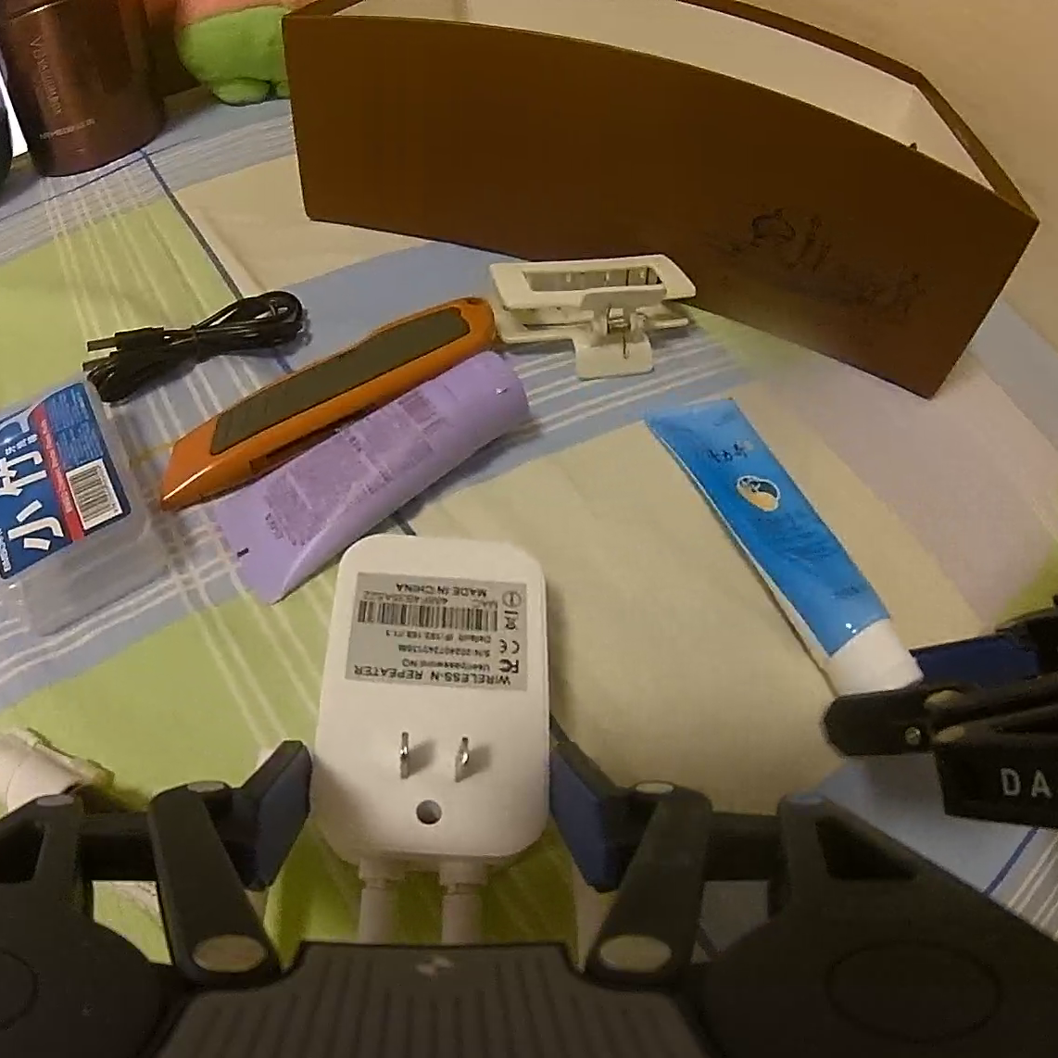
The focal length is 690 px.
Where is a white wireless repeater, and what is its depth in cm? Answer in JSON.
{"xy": [434, 685], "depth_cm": 16.0}
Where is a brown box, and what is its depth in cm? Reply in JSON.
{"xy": [638, 177], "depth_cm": 24.5}
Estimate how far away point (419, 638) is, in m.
0.167
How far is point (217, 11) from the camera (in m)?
0.338
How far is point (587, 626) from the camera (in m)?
0.210
